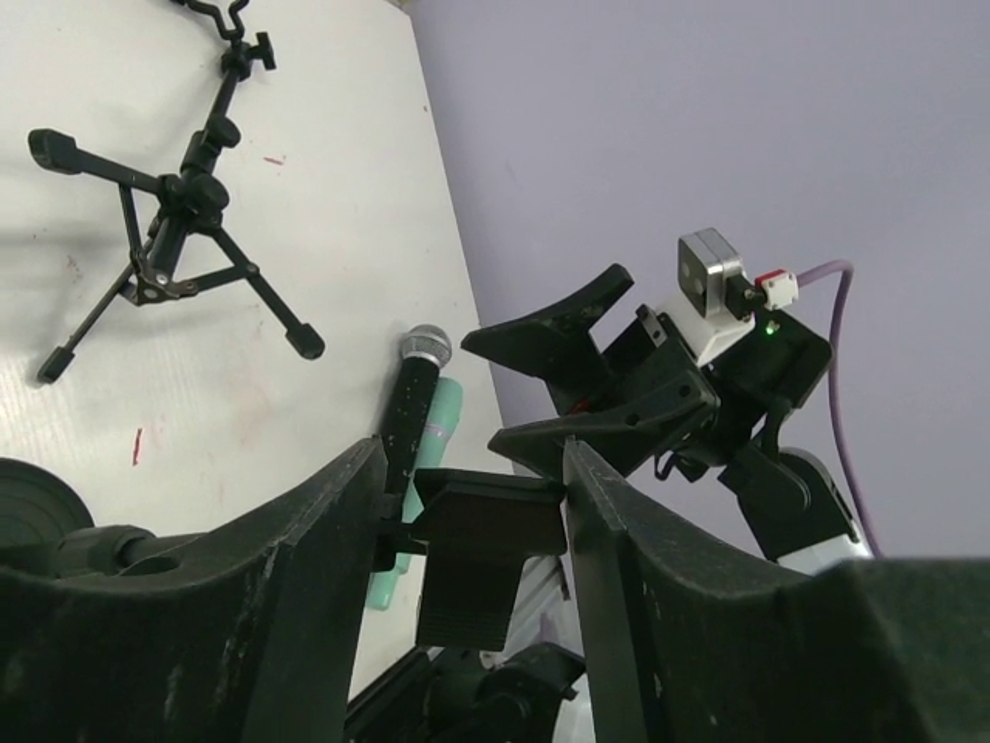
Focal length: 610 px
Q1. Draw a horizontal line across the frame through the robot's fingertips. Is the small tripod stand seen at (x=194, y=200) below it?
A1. No.

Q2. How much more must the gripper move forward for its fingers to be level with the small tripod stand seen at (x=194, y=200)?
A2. 222 millimeters.

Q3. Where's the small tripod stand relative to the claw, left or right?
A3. Left.

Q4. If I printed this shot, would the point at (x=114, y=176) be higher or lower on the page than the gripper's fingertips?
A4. Higher.

